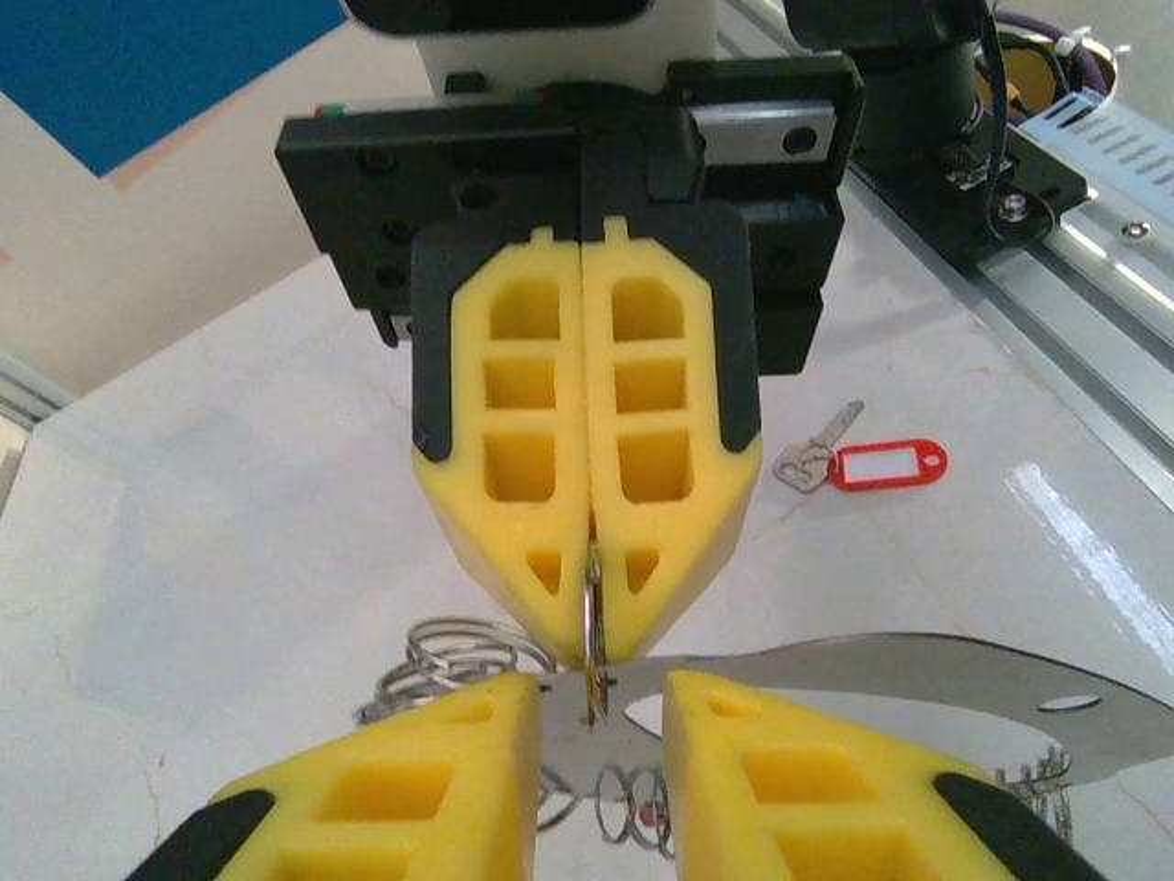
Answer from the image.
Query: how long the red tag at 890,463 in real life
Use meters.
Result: 0.047 meters
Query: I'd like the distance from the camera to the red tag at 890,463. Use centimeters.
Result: 31.0 centimeters
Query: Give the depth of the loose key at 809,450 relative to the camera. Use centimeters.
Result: 33.0 centimeters
